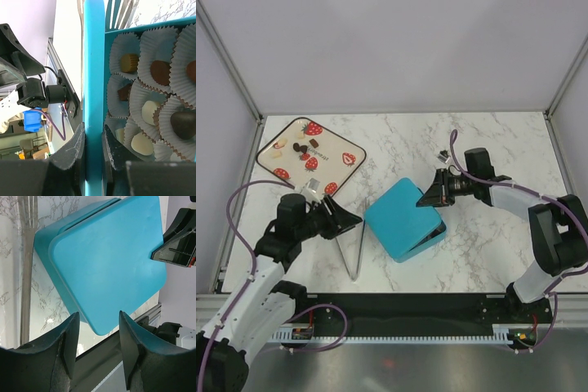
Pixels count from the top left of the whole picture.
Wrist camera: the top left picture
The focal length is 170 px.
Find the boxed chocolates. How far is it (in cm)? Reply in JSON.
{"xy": [185, 124], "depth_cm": 18.0}
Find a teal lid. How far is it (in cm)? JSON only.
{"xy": [94, 65], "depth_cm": 10.7}
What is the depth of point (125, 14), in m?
0.277
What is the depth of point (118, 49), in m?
0.268
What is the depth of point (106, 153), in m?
0.085
